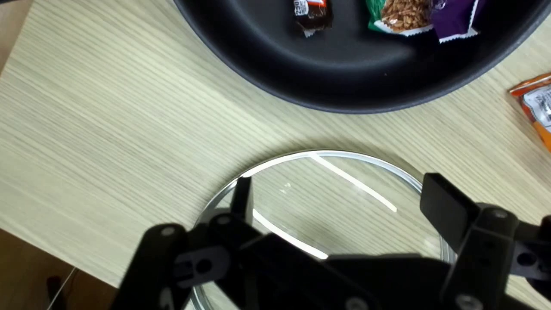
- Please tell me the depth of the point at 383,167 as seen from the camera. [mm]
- It's about 293 mm away.
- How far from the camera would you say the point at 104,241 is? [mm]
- About 327 mm from the camera.
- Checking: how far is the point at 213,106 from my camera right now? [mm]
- 283 mm or so.
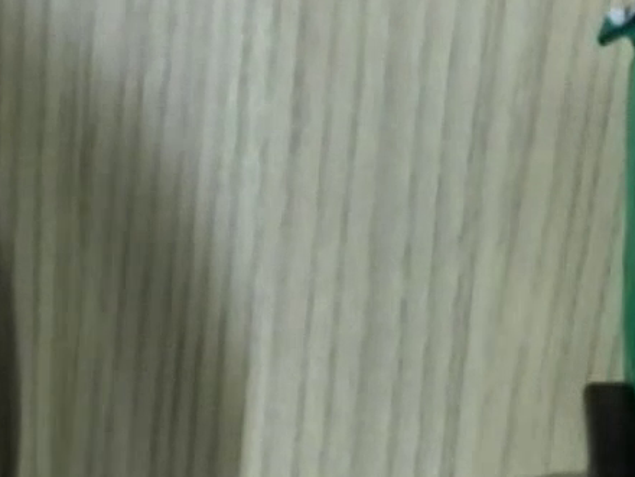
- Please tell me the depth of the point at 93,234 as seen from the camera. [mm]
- It's about 230 mm away.
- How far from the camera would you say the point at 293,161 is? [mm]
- About 218 mm from the camera.
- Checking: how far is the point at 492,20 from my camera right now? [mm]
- 206 mm or so.
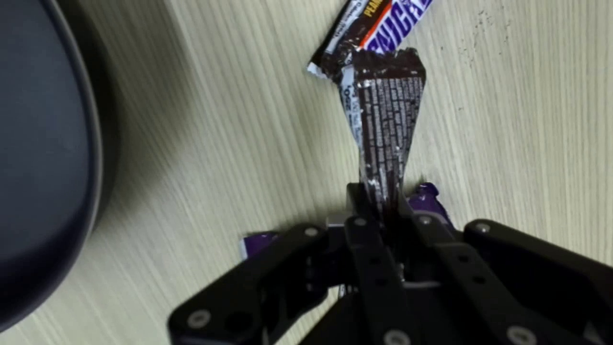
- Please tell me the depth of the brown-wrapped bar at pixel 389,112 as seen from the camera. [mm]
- It's about 132 mm away.
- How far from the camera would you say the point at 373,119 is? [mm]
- About 132 mm from the camera.
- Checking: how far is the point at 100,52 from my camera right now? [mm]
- 215 mm or so.
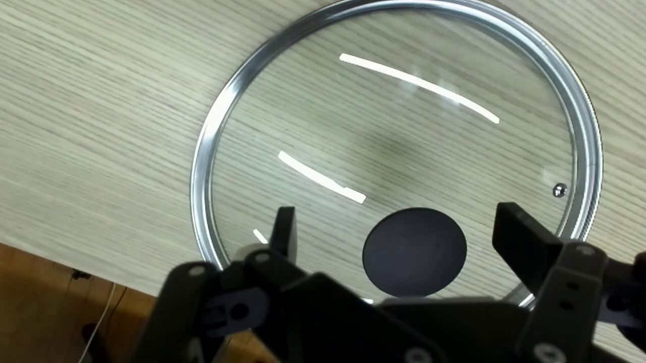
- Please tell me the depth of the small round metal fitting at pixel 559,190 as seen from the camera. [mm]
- It's about 265 mm away.
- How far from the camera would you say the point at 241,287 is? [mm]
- About 107 mm from the camera.
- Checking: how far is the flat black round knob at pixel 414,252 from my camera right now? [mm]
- 202 mm or so.
